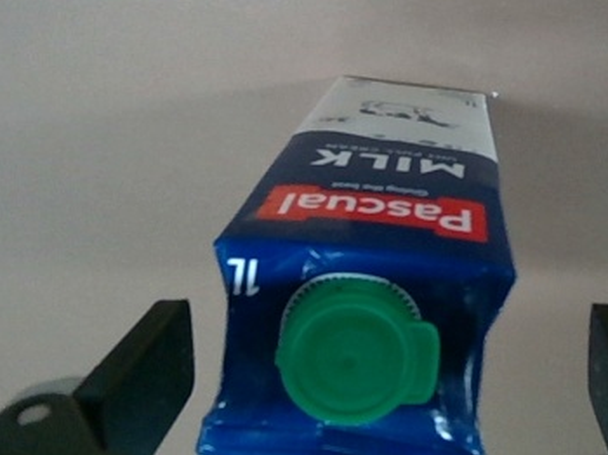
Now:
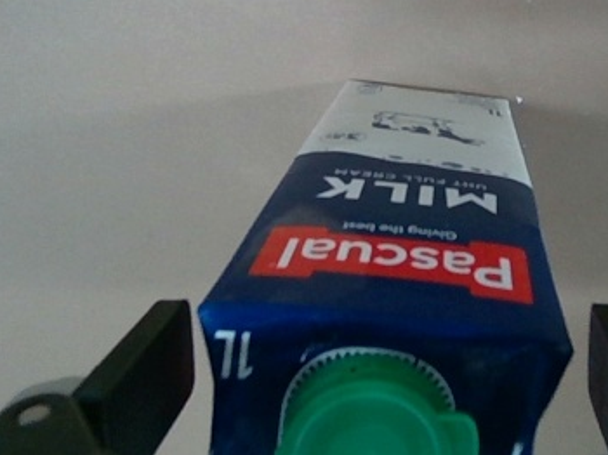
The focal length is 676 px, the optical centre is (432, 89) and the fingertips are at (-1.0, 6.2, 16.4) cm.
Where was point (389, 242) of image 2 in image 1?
[371, 196]
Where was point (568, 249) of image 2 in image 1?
[541, 231]
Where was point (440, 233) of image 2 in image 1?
[413, 191]
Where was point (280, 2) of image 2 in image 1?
[278, 6]
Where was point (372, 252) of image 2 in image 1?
[356, 204]
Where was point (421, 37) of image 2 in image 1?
[406, 37]
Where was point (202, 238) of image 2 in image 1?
[203, 222]
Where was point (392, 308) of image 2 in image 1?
[371, 244]
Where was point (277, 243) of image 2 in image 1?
[277, 197]
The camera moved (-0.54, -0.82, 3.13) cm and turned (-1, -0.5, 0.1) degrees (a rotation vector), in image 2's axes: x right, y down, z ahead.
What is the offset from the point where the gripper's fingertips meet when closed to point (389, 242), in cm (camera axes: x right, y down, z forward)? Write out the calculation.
In image 1: (371, 196)
Lens distortion: small
Without the rotation = (371, 196) rotated by (1, 0.5, -0.1) degrees = (377, 184)
Disparity in y = 184 - 242 = -58 px
Pixels from centre = 184 - 89 = 95 px
Depth = (focal length * move down - pixels from centre * move ahead) / disparity = (676 * (-0.82) - 95 * 3.13) / (-58) = (-554.32 - 297.35) / (-58) = -851.67 / (-58) = 14.7 cm
Right of the camera = (x - centre x) * depth / focal length = (389 - 432) * 14.7 / 676 = -0.9 cm
Down from the camera = (y - centre y) * depth / focal length = (242 - 89) * 14.7 / 676 = 3.3 cm
Offset = (right, down, depth) - fingertips = (-0.9, 3.3, 14.7) - (-1.0, 6.2, 16.4) = (0.1, -2.9, -1.7) cm
Between the fingers? no
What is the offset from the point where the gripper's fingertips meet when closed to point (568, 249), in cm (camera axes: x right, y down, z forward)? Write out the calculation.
In image 1: (541, 231)
Lens distortion: small
Without the rotation = (541, 231) rotated by (1, 0.5, -0.1) degrees = (547, 219)
Disparity in y = 219 - 249 = -30 px
Pixels from centre = 219 - 89 = 130 px
Depth = (focal length * move down - pixels from centre * move ahead) / disparity = (676 * (-0.82) - 130 * 3.13) / (-30) = (-554.32 - 406.9) / (-30) = -961.22 / (-30) = 32.0 cm
Right of the camera = (x - centre x) * depth / focal length = (568 - 432) * 32.0 / 676 = 6.4 cm
Down from the camera = (y - centre y) * depth / focal length = (249 - 89) * 32.0 / 676 = 7.6 cm
Offset = (right, down, depth) - fingertips = (6.4, 7.6, 32.0) - (-1.0, 6.2, 16.4) = (7.4, 1.4, 15.6) cm
Between the fingers? no
